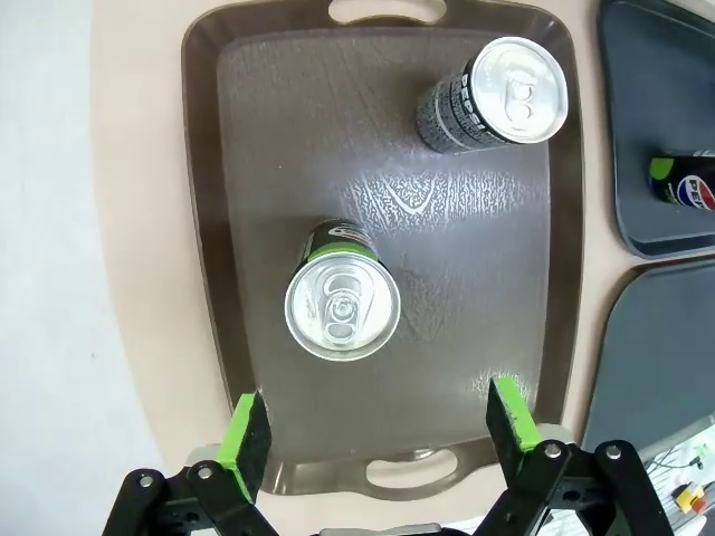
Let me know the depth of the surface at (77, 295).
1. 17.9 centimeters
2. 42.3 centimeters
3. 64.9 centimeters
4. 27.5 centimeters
4. 27.5 centimeters
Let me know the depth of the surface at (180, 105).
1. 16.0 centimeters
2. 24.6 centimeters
2. 24.6 centimeters
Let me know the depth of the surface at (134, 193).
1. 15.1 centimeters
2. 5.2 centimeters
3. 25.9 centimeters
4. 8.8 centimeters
3. 25.9 centimeters
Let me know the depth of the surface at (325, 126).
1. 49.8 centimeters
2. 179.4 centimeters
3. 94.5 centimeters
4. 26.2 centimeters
4. 26.2 centimeters
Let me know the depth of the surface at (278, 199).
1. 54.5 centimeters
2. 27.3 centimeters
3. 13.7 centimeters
2. 27.3 centimeters
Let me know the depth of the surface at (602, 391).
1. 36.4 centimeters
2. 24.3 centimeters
1. 36.4 centimeters
